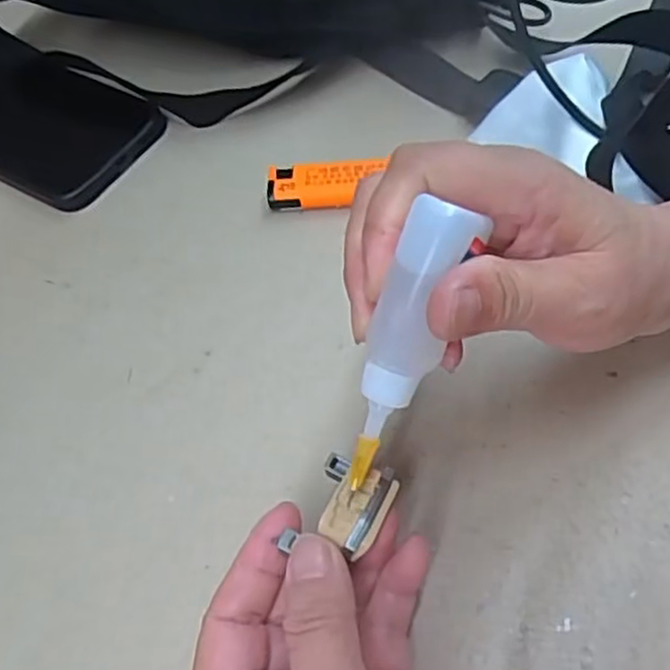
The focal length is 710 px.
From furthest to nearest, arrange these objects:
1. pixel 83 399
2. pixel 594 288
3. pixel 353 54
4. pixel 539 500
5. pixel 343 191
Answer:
pixel 353 54 > pixel 343 191 > pixel 83 399 > pixel 539 500 > pixel 594 288

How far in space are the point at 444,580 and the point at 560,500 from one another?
2.08 inches

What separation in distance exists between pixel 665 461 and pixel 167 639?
0.20m

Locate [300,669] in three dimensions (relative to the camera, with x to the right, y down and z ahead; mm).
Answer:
(-8, 89, 190)

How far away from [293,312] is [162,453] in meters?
0.08

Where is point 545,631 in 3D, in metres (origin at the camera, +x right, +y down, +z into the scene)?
(0.073, 0.102, 0.237)

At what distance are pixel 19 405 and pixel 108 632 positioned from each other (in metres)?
0.11

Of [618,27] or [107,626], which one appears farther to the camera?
[618,27]

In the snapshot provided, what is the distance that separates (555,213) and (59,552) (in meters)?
0.22

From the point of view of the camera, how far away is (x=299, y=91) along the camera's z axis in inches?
16.03

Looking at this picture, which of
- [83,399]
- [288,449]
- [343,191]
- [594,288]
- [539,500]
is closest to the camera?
[594,288]

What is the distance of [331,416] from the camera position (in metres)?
0.29

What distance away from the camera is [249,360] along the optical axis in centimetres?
31.8

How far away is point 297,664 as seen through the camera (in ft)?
0.63

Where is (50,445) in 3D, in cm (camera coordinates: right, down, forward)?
(-11.6, 4.6, 30.9)

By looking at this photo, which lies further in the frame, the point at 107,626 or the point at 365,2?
the point at 365,2

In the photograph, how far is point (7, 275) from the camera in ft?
1.21

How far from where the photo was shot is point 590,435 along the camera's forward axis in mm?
270

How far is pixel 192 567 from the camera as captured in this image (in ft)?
0.89

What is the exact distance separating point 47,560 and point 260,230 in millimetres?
175

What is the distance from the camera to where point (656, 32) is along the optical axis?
329 mm

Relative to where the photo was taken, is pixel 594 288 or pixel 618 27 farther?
pixel 618 27

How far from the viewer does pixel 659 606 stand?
9.25 inches
